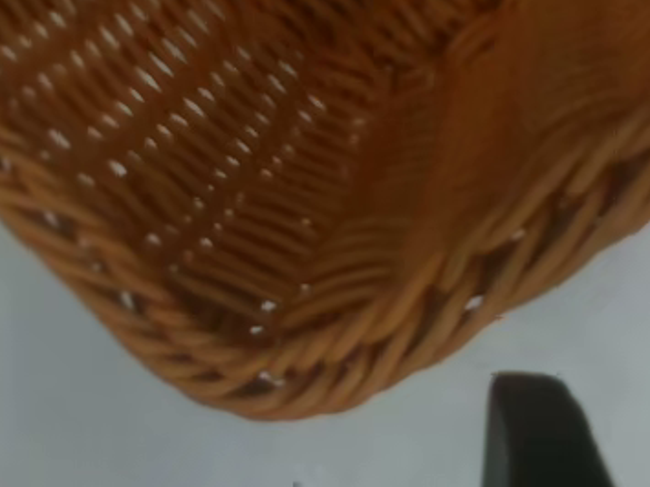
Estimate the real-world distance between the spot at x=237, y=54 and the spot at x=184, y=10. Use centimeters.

1.6 cm

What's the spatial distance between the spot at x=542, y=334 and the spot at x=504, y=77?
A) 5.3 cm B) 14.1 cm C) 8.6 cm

C)

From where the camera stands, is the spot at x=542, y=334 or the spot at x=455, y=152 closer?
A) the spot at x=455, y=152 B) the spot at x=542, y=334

A)

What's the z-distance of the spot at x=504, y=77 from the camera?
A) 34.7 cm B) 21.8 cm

B)

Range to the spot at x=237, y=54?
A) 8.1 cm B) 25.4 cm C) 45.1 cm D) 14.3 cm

B)

